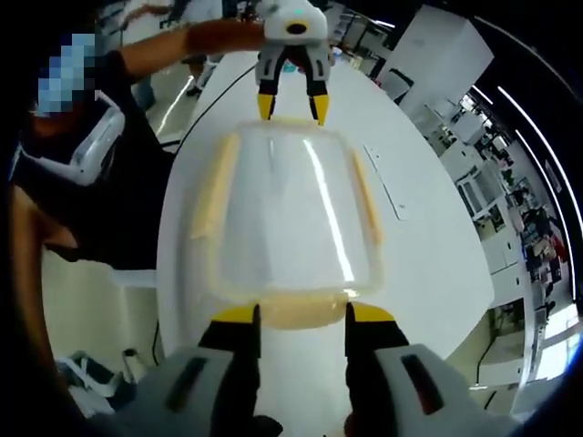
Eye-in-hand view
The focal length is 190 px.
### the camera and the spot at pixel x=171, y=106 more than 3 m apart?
No.

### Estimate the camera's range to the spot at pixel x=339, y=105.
The spot at pixel x=339, y=105 sits about 72.3 cm away.

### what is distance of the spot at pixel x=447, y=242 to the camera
I'd estimate 52.3 cm.

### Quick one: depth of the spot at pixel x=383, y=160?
It's about 60.0 cm away.

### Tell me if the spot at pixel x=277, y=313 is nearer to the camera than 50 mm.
No.

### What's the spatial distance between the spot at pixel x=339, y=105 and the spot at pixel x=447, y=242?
Around 70.6 cm, point to point.

